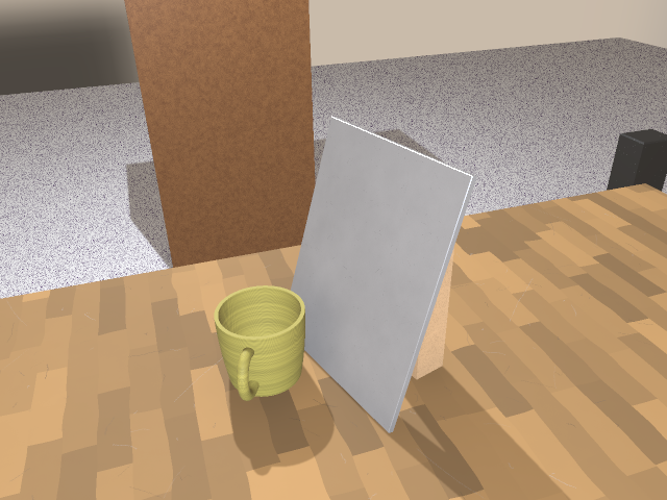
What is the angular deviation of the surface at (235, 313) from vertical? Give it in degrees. 3
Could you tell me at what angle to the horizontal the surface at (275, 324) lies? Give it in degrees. 84
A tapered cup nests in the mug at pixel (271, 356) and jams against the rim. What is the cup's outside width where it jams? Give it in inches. 2.9
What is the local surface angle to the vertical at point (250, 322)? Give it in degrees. 5
